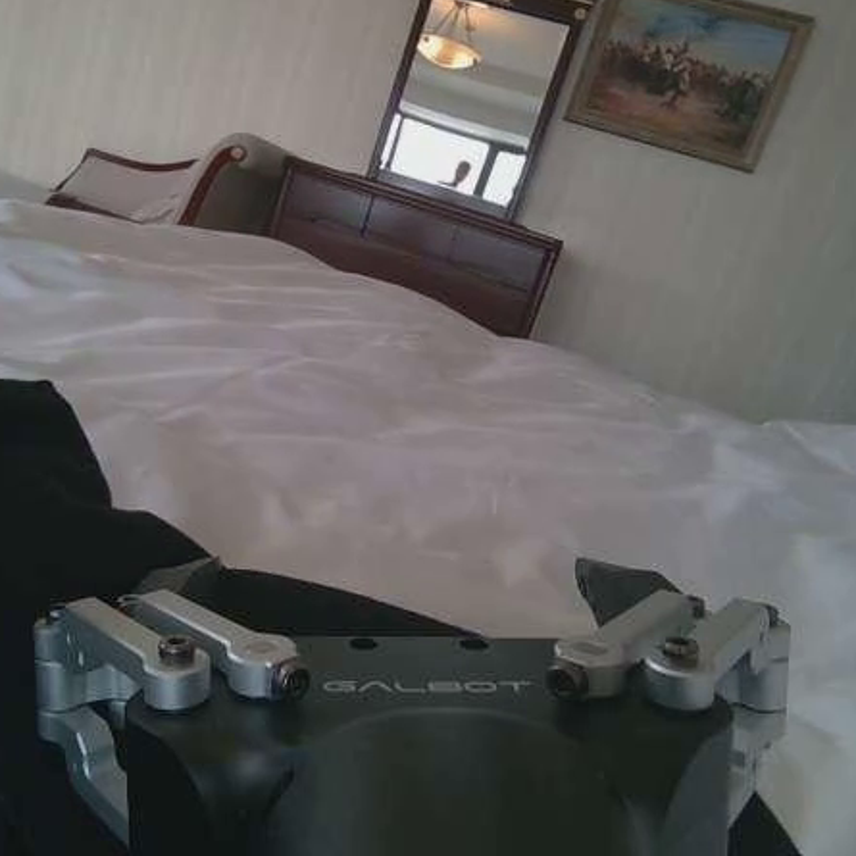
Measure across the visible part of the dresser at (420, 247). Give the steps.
True span ≈ 111.0 cm
Endpoints: (280, 197), (542, 292)
Span in the image = √((542 - 280)² + (292 - 197)²) = 279 px
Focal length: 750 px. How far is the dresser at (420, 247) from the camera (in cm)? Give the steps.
Distance = focal length × true span / span in the image = 750 × 111.0 / 279 = 298.4 cm
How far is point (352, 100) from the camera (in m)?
3.38
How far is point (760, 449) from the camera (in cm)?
89.2
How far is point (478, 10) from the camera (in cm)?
315.9
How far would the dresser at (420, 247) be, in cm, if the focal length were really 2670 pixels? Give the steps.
Distance = focal length × true span / span in the image = 2670 × 111.0 / 279 = 1062.3 cm
